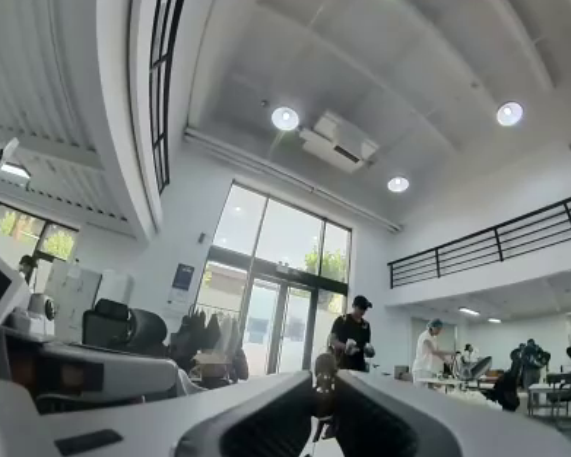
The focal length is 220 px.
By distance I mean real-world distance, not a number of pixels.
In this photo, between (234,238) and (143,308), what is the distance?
7.562 ft

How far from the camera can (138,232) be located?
11.688 ft

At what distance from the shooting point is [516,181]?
324.9 centimetres

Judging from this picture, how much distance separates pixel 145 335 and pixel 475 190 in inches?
249.33

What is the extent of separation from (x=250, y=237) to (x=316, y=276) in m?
1.879

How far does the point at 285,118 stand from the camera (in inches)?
169.20

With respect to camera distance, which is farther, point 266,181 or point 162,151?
point 266,181

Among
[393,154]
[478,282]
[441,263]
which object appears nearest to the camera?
[478,282]

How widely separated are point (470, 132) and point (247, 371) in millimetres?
7457

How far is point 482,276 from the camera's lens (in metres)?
3.254

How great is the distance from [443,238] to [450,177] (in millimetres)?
1761

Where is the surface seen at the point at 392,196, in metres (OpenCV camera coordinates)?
(3.483, -1.157, 6.827)

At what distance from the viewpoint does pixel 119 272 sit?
3595 mm

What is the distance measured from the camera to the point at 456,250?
4199mm

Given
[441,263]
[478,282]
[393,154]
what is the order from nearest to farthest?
[478,282]
[441,263]
[393,154]

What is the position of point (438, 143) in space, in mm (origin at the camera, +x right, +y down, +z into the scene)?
(3876, -2379, 4877)

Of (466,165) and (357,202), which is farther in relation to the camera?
(357,202)

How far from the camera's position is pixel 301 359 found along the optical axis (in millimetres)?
4429

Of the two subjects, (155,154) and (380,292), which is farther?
(380,292)

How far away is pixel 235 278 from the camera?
4.614 m

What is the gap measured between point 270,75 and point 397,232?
17.849 feet

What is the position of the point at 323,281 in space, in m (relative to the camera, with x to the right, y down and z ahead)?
(0.954, 1.330, 5.427)

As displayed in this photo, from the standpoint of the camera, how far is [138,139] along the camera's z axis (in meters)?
2.094
